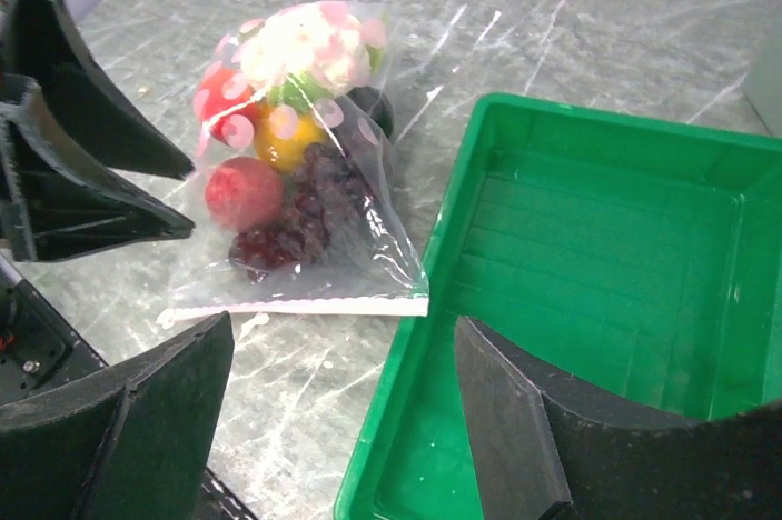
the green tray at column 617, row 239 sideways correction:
right: 225 millimetres
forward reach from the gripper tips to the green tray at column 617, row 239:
202 millimetres
